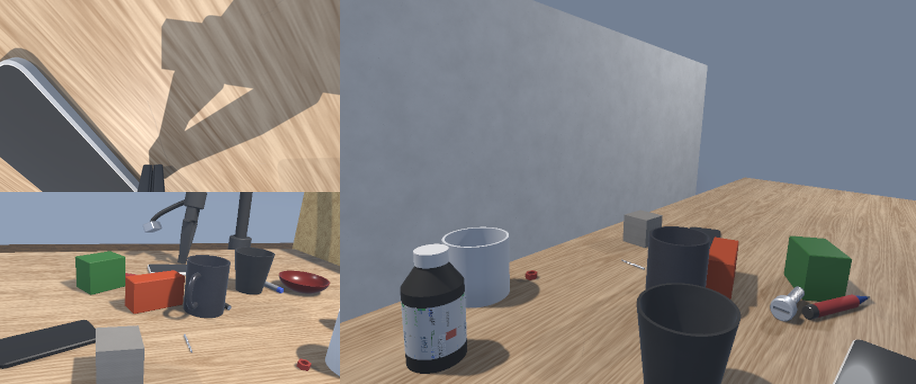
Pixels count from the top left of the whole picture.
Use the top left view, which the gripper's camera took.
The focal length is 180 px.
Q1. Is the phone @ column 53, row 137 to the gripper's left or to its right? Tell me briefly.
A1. I'd say left.

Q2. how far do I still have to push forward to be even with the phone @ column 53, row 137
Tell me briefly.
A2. Close to 0.4 in.

